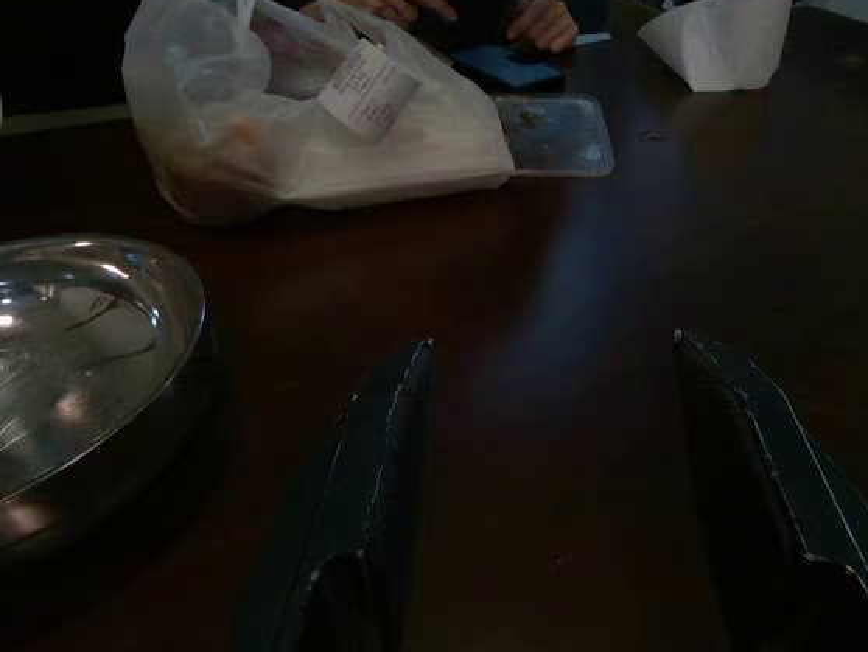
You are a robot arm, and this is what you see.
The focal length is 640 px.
Considering the location of the bag at pixel (226, 69), what displacement along the camera's left/right, up/down and forward/back would the white paper receipt at pixel (367, 92) need to reach it?
1: left 10.6 centimetres / down 2.5 centimetres / forward 2.9 centimetres 2: right 10.6 centimetres / down 2.5 centimetres / forward 2.9 centimetres 3: right 10.6 centimetres / up 2.5 centimetres / forward 2.9 centimetres 4: left 10.6 centimetres / up 2.5 centimetres / forward 2.9 centimetres
4

Is the white paper receipt narrow enough for fingers limited to a 2.6 centimetres opening?
1: No 2: Yes
1

